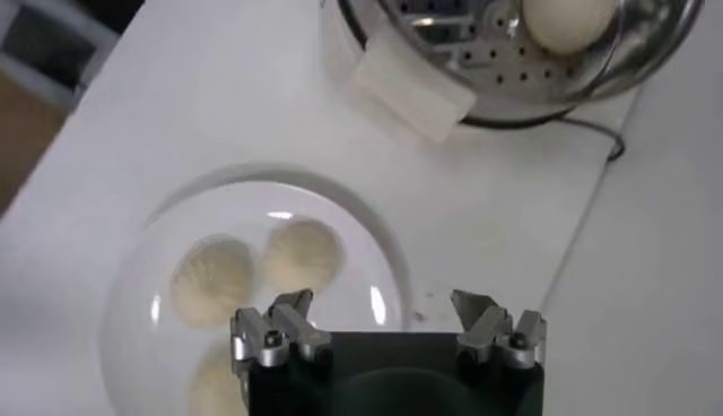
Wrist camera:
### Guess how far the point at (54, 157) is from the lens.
37.5 cm

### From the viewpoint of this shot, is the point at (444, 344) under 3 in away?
no

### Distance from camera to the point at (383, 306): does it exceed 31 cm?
yes

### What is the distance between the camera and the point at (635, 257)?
48.1 cm

